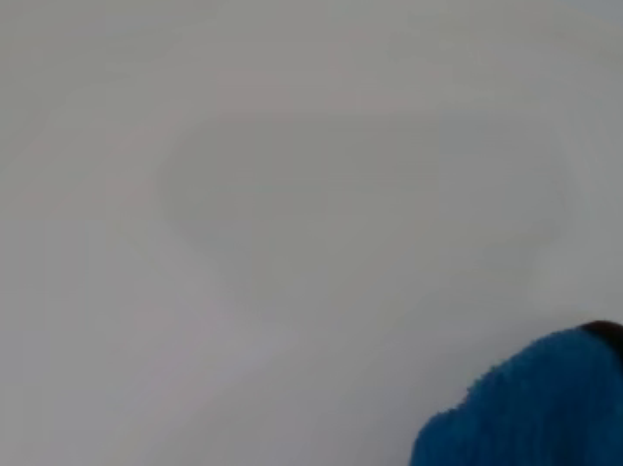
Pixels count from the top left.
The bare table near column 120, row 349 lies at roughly 238 millimeters from the camera.
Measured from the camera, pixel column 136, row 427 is 228 millimeters away.
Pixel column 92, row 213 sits 256 millimeters from the camera.
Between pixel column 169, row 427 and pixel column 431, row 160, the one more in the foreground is pixel column 169, row 427.
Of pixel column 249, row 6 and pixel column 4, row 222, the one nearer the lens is pixel column 4, row 222.
